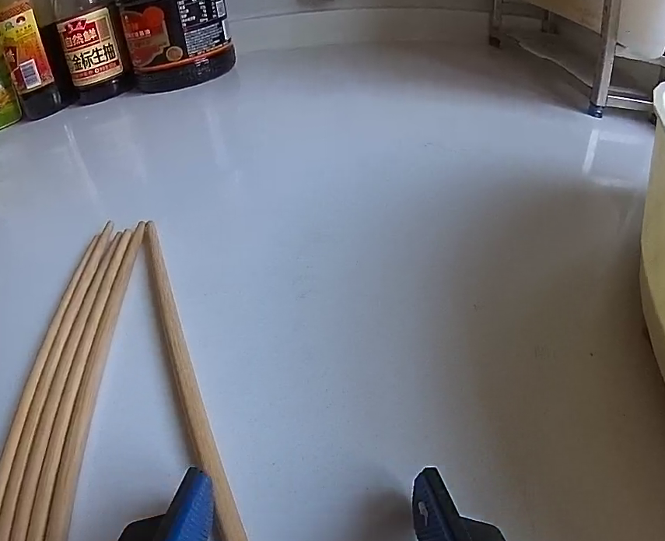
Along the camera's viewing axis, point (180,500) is 94 mm out.
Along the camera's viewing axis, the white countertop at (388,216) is 221 mm out.
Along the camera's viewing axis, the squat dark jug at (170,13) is 360 mm out.
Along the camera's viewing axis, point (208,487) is 106 mm out.
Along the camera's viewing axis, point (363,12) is 470 mm out.
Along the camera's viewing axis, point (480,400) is 142 mm out.
